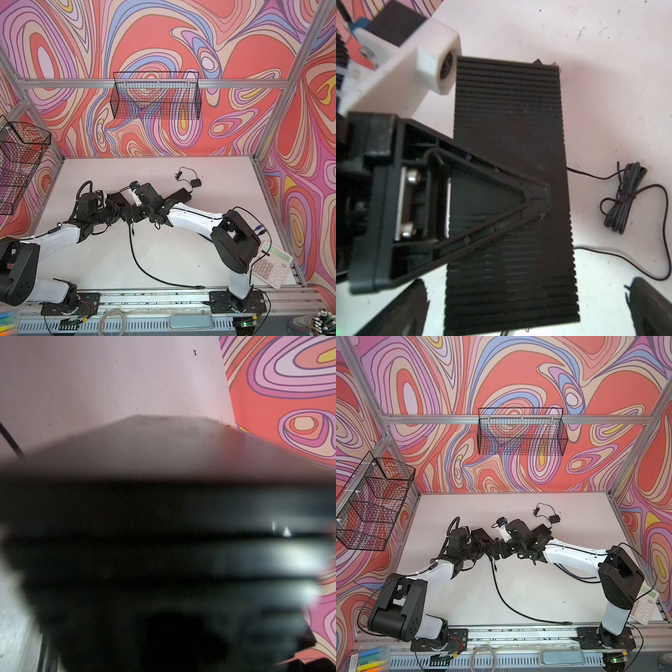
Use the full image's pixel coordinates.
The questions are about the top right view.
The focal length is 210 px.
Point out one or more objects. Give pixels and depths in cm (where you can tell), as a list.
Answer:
- switch [509,150]: 12.1 cm
- bundled thin wire [624,202]

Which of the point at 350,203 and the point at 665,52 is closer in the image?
the point at 350,203

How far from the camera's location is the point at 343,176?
0.310 ft

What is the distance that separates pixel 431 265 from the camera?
90 millimetres

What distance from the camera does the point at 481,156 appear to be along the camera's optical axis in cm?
10.7

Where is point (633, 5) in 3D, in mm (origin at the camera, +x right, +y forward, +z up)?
(161, 249, 189)

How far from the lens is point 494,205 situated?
11.2 cm

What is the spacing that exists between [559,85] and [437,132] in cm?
8.0

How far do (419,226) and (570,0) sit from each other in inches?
13.48

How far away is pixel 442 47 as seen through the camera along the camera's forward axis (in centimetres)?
13.1

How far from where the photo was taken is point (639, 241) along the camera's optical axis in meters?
0.177

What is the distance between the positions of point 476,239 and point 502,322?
38 millimetres

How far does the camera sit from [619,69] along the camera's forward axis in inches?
9.17

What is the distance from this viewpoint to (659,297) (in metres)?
0.071

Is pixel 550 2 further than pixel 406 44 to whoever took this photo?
Yes

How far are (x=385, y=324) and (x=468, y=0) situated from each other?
46.8cm

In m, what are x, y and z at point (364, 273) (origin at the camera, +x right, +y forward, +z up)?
(-0.050, 0.083, -0.036)

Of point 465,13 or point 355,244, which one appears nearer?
point 355,244
